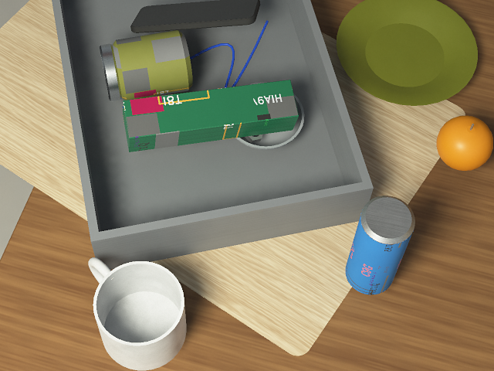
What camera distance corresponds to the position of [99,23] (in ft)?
3.840

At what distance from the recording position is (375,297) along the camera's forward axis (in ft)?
3.289

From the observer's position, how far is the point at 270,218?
98.9 centimetres

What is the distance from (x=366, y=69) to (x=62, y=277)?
445 millimetres

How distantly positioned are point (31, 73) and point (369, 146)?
420 mm

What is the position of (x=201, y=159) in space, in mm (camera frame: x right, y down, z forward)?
(-52, -30, 1077)

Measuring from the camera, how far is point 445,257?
102.8 centimetres

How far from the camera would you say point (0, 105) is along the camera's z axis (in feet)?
3.640

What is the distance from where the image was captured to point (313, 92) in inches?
44.40

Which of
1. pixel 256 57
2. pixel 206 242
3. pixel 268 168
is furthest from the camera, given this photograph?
pixel 256 57

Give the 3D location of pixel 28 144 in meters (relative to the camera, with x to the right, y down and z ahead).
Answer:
(-0.256, -0.048, 1.084)

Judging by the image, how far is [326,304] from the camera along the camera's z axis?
0.997 m

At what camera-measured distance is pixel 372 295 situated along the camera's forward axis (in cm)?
100.3

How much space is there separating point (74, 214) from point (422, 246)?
39.1 centimetres

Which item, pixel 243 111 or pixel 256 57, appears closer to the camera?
pixel 243 111

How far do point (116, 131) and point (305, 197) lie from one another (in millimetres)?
258

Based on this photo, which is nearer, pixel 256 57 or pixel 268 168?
pixel 268 168
